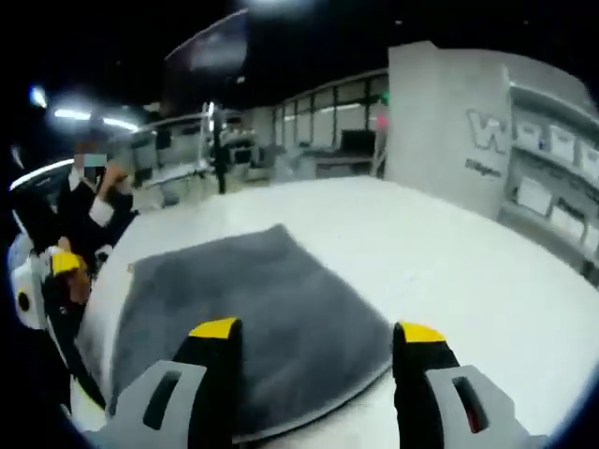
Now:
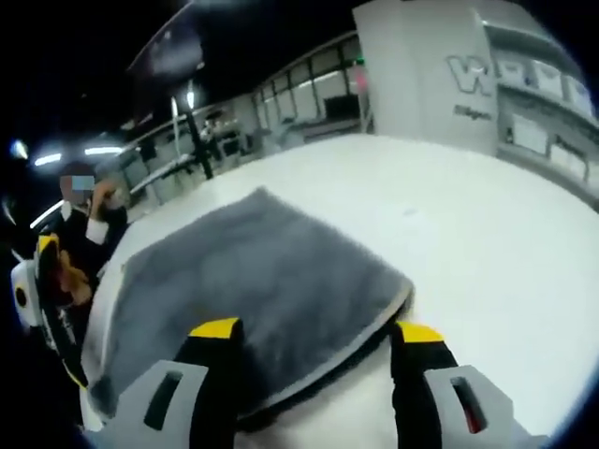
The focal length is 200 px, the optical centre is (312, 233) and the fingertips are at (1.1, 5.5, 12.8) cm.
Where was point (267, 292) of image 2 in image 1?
[276, 335]
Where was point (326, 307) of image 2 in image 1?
[329, 358]
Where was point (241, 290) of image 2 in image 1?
[251, 327]
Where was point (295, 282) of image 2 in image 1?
[303, 330]
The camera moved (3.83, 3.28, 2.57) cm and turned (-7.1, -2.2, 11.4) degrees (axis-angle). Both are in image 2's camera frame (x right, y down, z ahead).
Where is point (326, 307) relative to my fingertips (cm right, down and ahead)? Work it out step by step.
Match in image 1: (329, 358)
Lens distortion: too large to triangulate
Estimated depth ≈ 14.6 cm
Right of the camera ≈ 1.0 cm
Down from the camera ≈ 5.7 cm
Offset = (right, down, depth) − fingertips = (1.0, 5.7, 14.6) − (1.1, 5.5, 12.8) = (-0.1, 0.2, 1.8) cm
If I closed now, would that point be between the fingertips? no
